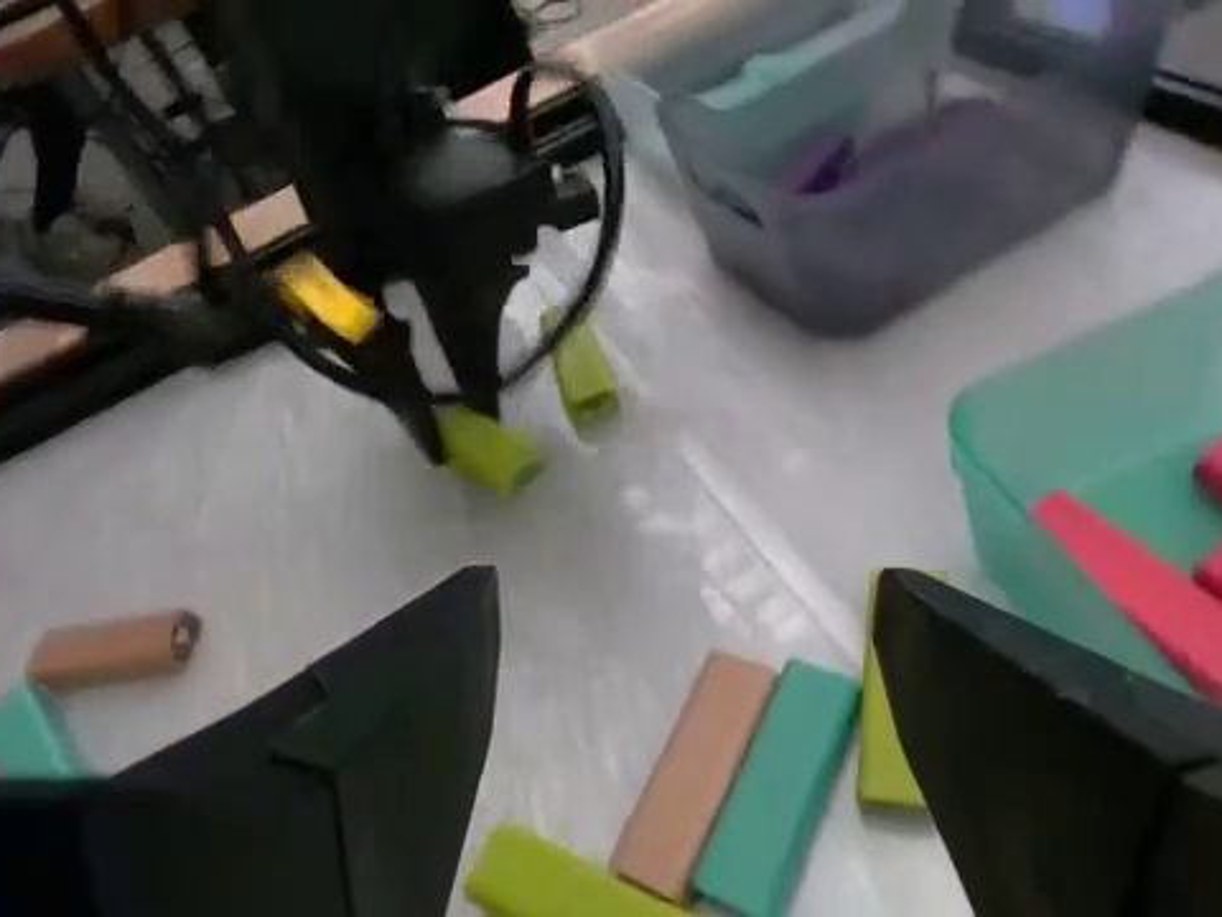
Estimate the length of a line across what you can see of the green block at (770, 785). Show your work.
Real span ≈ 2.5 cm
Edges: (741, 772), (822, 808)
Apparent span = √((822 - 741)² + (808 - 772)²) = 89 px
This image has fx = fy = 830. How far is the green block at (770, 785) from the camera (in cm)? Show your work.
Depth = focal length × real span / apparent span = 830 × 2.5 / 89 = 23.3 cm
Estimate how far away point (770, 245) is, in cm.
35.8
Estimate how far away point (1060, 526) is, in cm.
26.6
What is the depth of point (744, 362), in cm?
38.3
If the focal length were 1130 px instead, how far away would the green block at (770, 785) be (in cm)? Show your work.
Depth = focal length × real span / apparent span = 1130 × 2.5 / 89 = 31.7 cm
